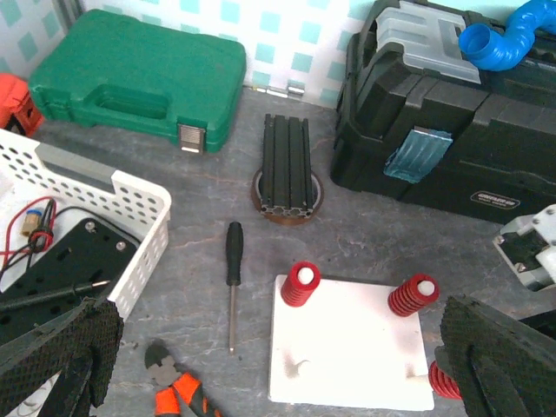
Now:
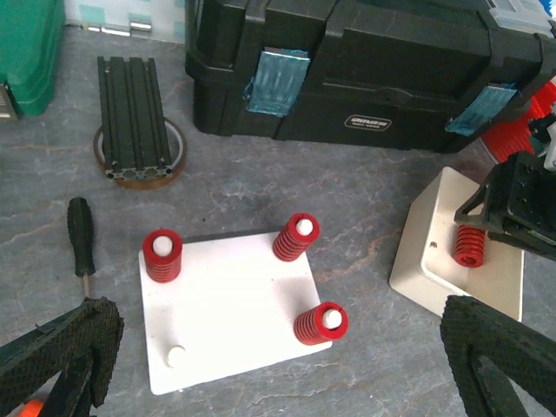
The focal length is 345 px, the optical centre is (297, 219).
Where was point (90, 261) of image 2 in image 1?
[238, 274]
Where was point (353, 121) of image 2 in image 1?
[479, 196]
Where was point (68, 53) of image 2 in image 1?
[241, 107]
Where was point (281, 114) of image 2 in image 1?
[414, 181]
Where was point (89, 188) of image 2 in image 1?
[242, 215]
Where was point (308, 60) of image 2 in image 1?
[451, 140]
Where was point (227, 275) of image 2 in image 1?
[345, 313]
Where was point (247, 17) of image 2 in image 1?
[406, 103]
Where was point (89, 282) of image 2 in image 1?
[235, 292]
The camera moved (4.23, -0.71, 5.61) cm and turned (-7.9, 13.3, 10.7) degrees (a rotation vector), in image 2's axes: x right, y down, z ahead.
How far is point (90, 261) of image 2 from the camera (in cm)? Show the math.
In image 1: (238, 274)
Lens distortion: too large to triangulate
Depth by eye ≈ 29.0 cm
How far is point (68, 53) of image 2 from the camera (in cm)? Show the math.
In image 1: (241, 107)
Lens distortion: too large to triangulate
Depth by eye ≈ 38.9 cm
